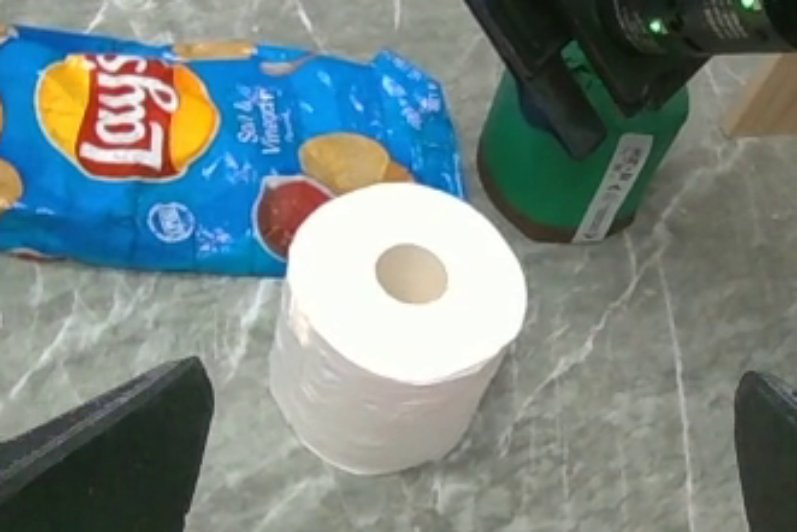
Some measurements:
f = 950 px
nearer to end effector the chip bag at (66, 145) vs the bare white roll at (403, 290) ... The bare white roll
